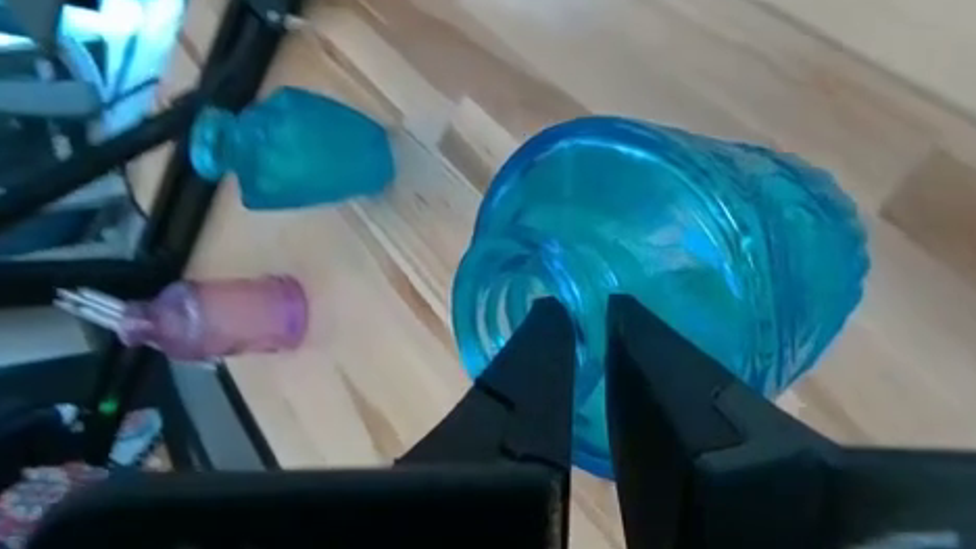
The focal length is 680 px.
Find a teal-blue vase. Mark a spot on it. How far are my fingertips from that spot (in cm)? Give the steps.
Where the fingertips would meet: pixel (588, 327), depth ≈ 10.9 cm
Teal-blue vase: pixel (303, 149), depth ≈ 43.0 cm
Forward = object depth − fingertip depth = 43.0 − 10.9 = 32.1 cm
Right of the fingertips ≈ -15.0 cm
Down from the fingertips ≈ -5.8 cm
Distance = √(forward² + right² + down²) = √(32.1² + (-15.0)² + (-5.8)²) = 35.9 cm
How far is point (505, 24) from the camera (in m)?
0.439
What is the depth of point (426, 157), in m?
0.479
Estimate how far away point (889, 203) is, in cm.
29.8
